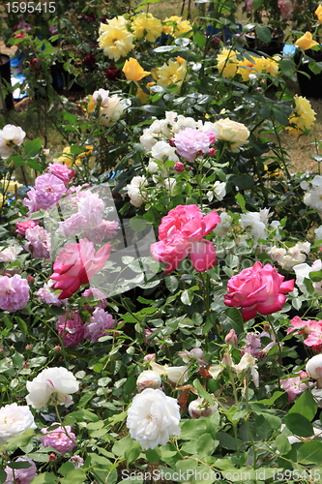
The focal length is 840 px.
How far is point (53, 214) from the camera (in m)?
1.899
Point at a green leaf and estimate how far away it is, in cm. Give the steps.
Location: (305, 406)
Edge pixels: (307, 390), (311, 434)
Span in the image = sqrt((311 - 307)^2 + (434 - 390)^2) = 44 px
True span: about 6.7 cm
Distance = focal length * true span / span in the image = 840 * 6.7 / 44 = 127.9 cm
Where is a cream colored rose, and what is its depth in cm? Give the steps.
Location: (232, 133)
Edge pixels: (216, 121), (247, 142)
Span in the image = sqrt((247 - 216)^2 + (142 - 121)^2) = 37 px
True span: about 8.5 cm
Distance = focal length * true span / span in the image = 840 * 8.5 / 37 = 193.0 cm
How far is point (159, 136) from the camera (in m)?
2.041
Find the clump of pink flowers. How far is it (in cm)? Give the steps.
Location: (59, 438)
Edge pixels: (42, 433), (74, 443)
Span in the image = sqrt((74 - 42)^2 + (443 - 433)^2) = 34 px
True span: about 6.4 cm
Distance = focal length * true span / span in the image = 840 * 6.4 / 34 = 158.1 cm
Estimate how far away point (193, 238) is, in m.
1.438
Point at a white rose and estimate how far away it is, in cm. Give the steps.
Location: (153, 418)
Edge pixels: (149, 448), (157, 390)
Span in the image = sqrt((157 - 149)^2 + (448 - 390)^2) = 59 px
True span: about 8.4 cm
Distance = focal length * true span / span in the image = 840 * 8.4 / 59 = 119.6 cm
